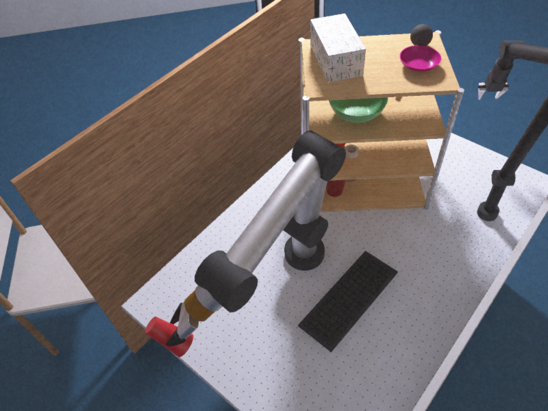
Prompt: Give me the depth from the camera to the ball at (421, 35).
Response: Approx. 1.47 m

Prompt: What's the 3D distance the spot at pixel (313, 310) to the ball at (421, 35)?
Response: Approx. 0.90 m

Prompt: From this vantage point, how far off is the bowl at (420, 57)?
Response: Approx. 1.48 m

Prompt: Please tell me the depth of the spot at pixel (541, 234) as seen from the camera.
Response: Approx. 2.59 m

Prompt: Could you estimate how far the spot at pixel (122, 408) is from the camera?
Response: Approx. 2.15 m

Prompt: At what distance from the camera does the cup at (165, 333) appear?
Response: Approx. 1.24 m

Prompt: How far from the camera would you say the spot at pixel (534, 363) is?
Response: Approx. 2.17 m

